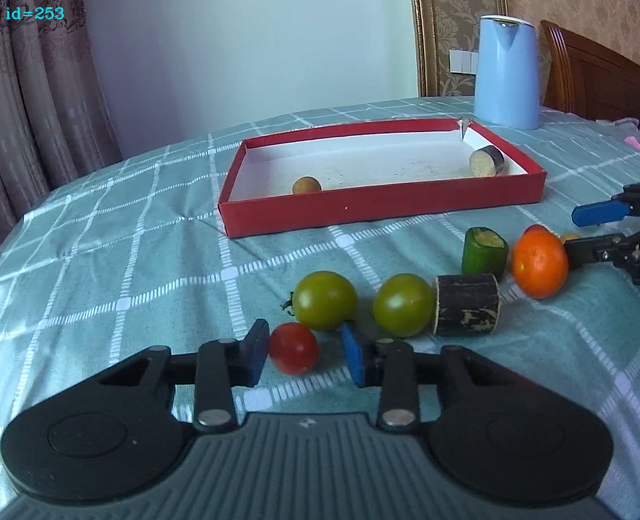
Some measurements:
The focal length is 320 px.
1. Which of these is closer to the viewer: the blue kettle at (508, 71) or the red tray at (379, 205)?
red tray
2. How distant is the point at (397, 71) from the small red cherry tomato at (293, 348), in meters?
1.197
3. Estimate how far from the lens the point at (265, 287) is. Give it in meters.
0.211
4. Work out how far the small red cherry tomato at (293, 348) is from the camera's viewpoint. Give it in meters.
0.138
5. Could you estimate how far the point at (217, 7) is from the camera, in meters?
0.808
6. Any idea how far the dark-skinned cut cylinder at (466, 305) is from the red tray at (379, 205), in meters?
0.126
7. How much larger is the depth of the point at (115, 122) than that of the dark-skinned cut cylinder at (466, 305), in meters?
0.857
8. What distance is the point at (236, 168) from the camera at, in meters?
0.323
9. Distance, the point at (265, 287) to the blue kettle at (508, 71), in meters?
0.596
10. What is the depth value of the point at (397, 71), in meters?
1.015
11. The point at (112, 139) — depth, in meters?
1.029
